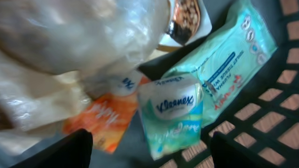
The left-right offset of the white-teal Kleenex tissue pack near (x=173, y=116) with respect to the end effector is 19 millimetres to the right.
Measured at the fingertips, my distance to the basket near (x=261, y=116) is 125 millimetres.
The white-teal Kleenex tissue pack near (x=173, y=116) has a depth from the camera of 122 millimetres.
